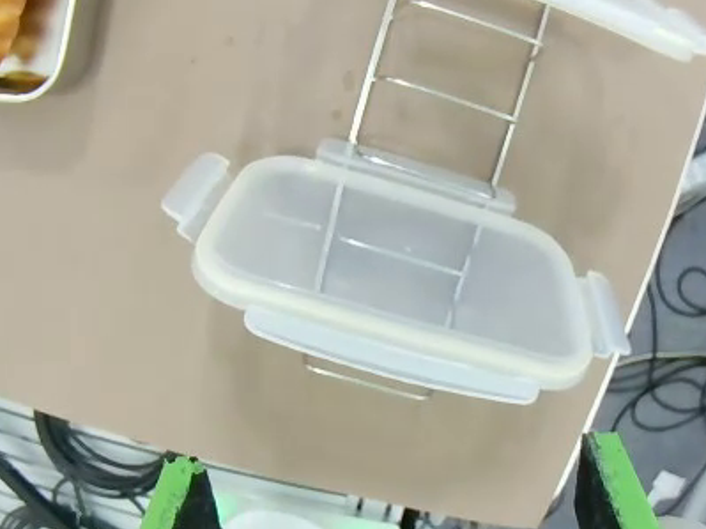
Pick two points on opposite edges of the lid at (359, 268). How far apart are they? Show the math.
Actual size ≈ 22.2 cm
Opposite edges: (172, 215), (626, 344)
Apparent size = √((626 - 172)² + (344 - 215)²) = 472 px
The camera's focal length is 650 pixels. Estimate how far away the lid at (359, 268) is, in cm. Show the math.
Distance = focal length · actual size / apparent size = 650 · 22.2 / 472 = 30.6 cm
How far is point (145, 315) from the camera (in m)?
0.419
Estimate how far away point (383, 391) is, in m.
0.437
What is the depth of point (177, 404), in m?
0.441
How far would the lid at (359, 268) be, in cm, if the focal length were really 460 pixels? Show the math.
Distance = focal length · actual size / apparent size = 460 · 22.2 / 472 = 21.6 cm
